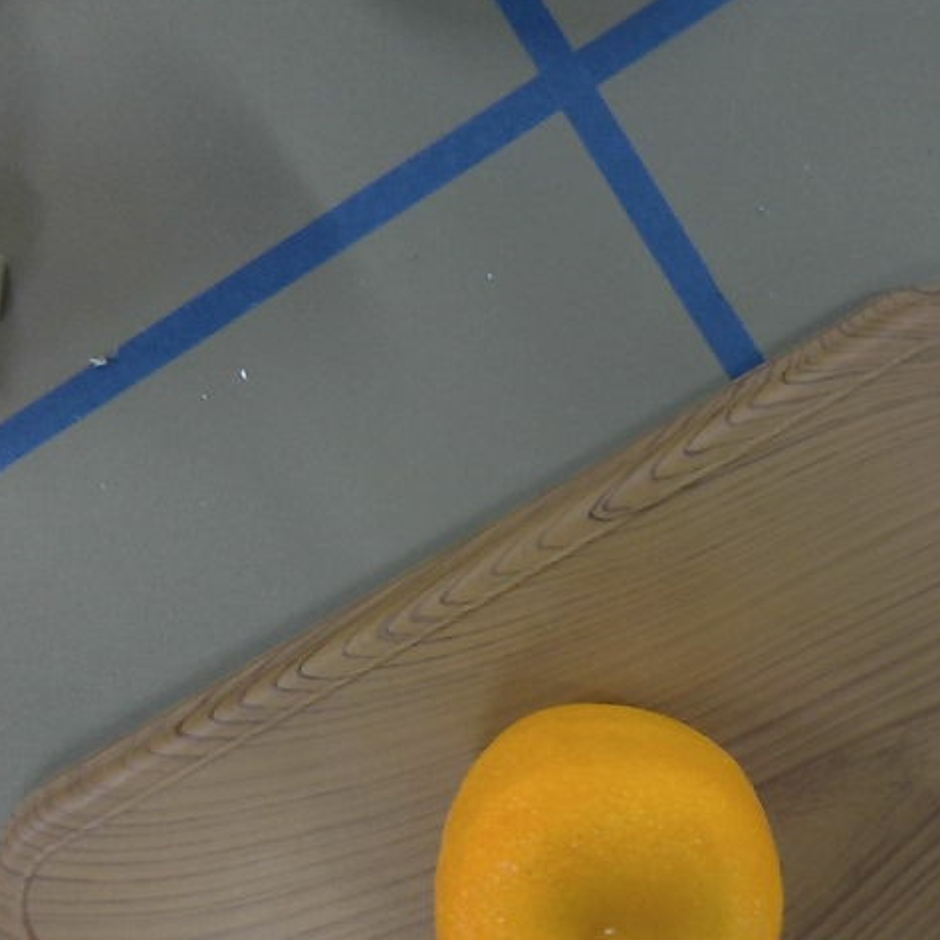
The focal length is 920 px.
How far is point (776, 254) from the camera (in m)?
0.230
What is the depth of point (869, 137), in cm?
22.8
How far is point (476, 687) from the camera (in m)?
0.224
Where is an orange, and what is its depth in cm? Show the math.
Pixel: (611, 829)
Edges: (445, 821), (768, 821)
Size in pixels = 768 - 445 = 323 px
Physical size ≈ 6.8 cm
Distance = focal length × physical size / size in pixels = 920 × 6.8 / 323 = 19.4 cm
